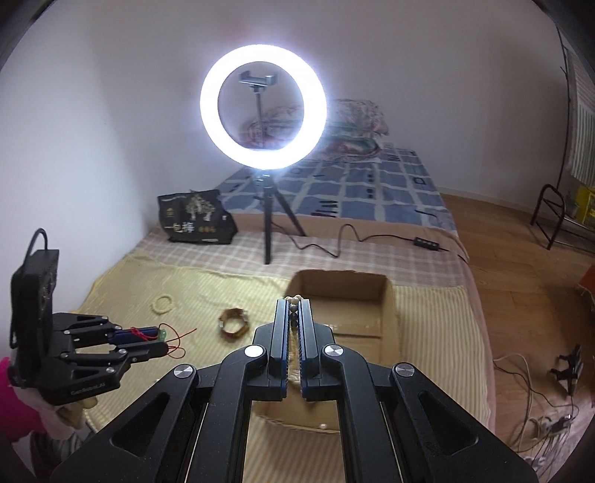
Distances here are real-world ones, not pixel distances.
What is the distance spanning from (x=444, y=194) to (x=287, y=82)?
62.38 inches

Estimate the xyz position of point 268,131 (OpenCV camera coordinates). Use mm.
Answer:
(-131, -618, 1109)

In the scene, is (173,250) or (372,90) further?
(372,90)

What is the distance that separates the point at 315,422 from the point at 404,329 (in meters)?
0.21

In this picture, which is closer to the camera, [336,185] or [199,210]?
[199,210]

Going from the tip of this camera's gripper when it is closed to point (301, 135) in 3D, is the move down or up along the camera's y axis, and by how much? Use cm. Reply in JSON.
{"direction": "up", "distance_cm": 23.8}

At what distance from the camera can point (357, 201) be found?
2.512 ft

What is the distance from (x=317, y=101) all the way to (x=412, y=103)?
131.1 cm

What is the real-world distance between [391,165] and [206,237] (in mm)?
974

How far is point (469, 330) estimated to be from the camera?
30.3 cm

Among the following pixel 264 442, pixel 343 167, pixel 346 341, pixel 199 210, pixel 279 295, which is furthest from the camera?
pixel 343 167

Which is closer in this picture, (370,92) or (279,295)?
(279,295)

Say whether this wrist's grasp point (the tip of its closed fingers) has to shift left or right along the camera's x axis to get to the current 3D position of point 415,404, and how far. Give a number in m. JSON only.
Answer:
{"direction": "right", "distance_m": 0.034}

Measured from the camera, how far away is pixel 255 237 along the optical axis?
61.8 centimetres

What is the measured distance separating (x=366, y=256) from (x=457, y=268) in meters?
0.22

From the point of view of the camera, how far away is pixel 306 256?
532 millimetres

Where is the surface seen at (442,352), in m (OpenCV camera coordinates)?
(0.248, 0.173, 0.291)

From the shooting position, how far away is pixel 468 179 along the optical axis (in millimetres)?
1279

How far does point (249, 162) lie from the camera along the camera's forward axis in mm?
456

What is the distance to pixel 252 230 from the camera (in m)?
0.65

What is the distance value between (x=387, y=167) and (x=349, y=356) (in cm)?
116.0

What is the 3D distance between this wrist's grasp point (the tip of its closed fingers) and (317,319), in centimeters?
27.2

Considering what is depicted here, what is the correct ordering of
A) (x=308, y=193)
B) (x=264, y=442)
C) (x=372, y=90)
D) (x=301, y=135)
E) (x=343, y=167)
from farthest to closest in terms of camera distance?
1. (x=372, y=90)
2. (x=343, y=167)
3. (x=308, y=193)
4. (x=301, y=135)
5. (x=264, y=442)

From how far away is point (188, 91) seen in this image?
720 millimetres

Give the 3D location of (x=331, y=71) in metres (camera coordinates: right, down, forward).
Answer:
(0.251, -1.160, 1.163)

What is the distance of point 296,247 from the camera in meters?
0.56

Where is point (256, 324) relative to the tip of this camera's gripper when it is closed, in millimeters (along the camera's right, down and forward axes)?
(-67, 104, 266)
